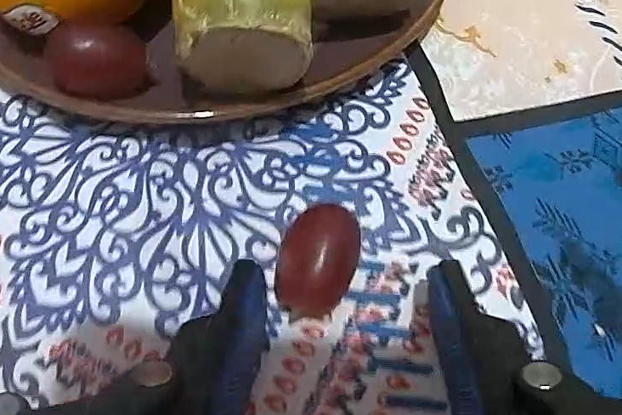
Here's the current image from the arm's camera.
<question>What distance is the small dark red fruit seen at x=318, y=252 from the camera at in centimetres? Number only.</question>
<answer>11.8</answer>
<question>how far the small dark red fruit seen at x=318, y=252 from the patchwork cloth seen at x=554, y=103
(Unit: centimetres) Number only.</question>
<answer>10.8</answer>
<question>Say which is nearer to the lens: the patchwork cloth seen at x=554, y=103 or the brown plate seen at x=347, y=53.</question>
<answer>brown plate</answer>
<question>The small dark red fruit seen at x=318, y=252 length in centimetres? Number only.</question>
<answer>2.7</answer>
